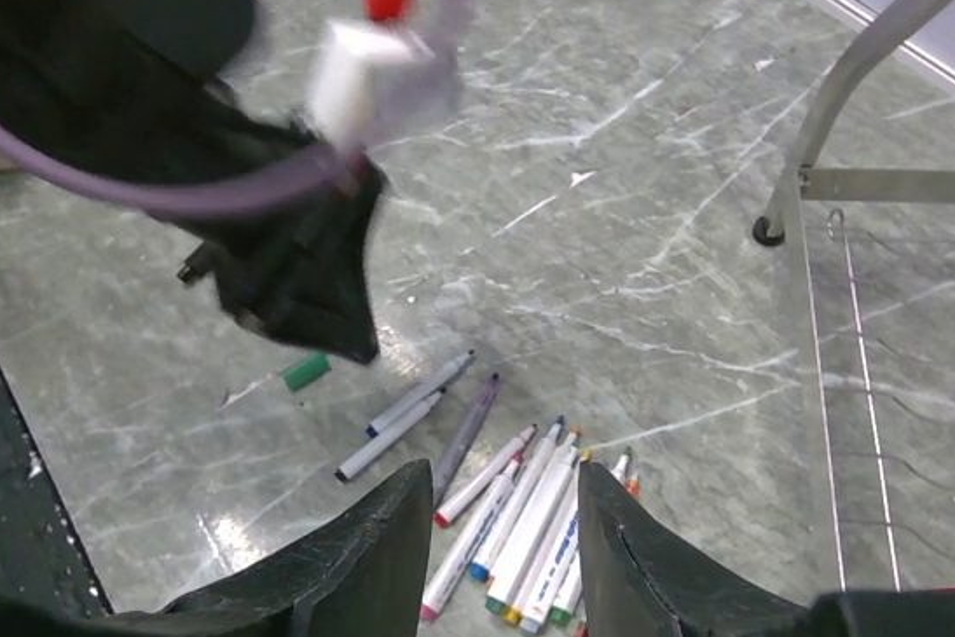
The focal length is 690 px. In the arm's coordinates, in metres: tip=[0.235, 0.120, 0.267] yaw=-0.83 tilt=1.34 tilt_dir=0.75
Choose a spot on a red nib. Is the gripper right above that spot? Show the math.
Red nib: at (379, 13)
Spot straight below the gripper: (538, 635)
Gap right in the picture ≈ -0.062 m
Gap up in the picture ≈ 0.233 m
Picture right, in the arm's axes = (cos(yaw), sin(yaw)) = (cos(-0.83), sin(-0.83)) = (0.675, -0.738)
Picture up, in the arm's axes = (-sin(yaw), cos(yaw)) = (0.738, 0.675)
Move = gap right × picture right + gap up × picture up = -0.062 × (0.675, -0.738) + 0.233 × (0.738, 0.675) = (0.130, 0.203) m
New position = tip + move = (0.235, 0.120) + (0.130, 0.203) = (0.365, 0.323) m
Distance to move = √(0.130² + 0.203²) = 0.241 m
Lined up (within 0.02 m)? 0.241 ≥ 0.02, so no
